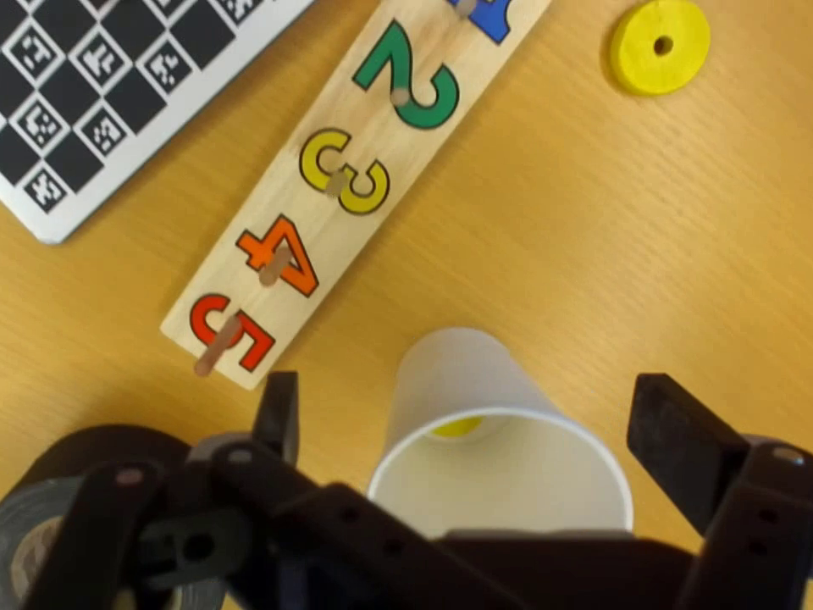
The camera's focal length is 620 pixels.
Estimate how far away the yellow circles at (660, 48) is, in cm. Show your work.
Actual span ~ 3.9 cm
Edges: (608, 48), (709, 48)
Span in the image = 709 - 608 = 101 px
Depth = focal length * actual span / span in the image = 620 * 3.9 / 101 = 23.9 cm
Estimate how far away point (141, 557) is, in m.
0.10
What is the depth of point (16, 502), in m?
0.29
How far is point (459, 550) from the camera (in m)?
0.09
